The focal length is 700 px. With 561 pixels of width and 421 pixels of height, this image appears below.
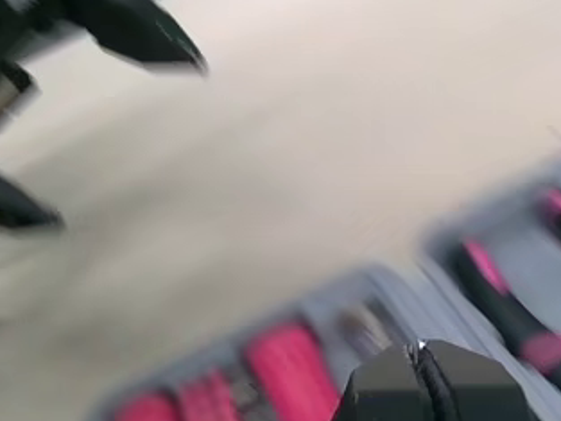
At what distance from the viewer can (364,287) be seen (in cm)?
25.3

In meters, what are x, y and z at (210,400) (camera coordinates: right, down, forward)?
(-0.025, 0.067, 0.244)

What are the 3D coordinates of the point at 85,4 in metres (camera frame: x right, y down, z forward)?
(-0.069, -0.072, 0.269)

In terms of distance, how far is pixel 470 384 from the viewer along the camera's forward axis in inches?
2.89

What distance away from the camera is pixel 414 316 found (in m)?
0.23

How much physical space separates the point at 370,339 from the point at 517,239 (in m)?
0.07

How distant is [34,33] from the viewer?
283 mm

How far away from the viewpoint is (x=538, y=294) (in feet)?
0.76

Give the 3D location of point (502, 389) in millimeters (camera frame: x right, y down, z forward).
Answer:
(24, 19, 72)

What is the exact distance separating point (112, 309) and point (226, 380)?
0.10 meters

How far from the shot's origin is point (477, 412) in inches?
2.71

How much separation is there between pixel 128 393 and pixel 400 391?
199mm

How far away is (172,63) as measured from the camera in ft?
0.85

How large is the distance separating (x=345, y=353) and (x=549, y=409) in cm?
7.5

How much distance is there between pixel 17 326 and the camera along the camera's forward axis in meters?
0.35

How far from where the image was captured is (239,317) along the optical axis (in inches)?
11.64
